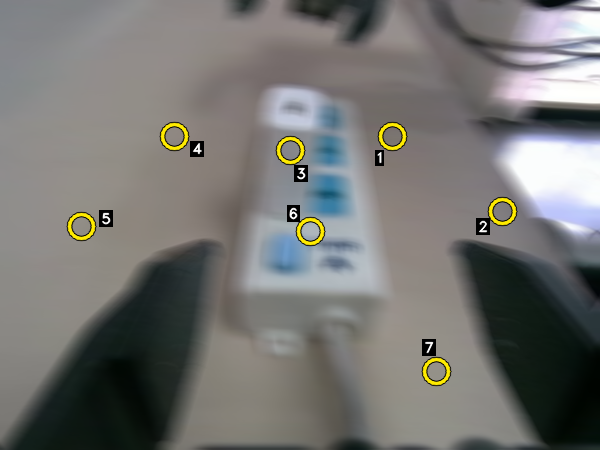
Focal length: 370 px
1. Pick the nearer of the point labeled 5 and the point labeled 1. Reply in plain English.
In the depth comparison of the point labeled 5 and the point labeled 1, the closer one is the point labeled 5.
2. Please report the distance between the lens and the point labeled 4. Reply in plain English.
By my estimate, the point labeled 4 is 27.0 centimetres from the camera.
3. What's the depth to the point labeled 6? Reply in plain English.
The point labeled 6 is at a depth of 16.0 centimetres.
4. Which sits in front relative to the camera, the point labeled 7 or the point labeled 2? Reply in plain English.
Of the point labeled 2 and the point labeled 7, the one nearer the lens is the point labeled 7.
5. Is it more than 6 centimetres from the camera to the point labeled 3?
Yep.
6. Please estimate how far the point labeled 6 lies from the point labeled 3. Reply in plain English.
From the point labeled 6 to the point labeled 3 it is 3.8 centimetres.
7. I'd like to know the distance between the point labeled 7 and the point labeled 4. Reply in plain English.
The segment joining the point labeled 7 and the point labeled 4 has a length of 22.8 centimetres.
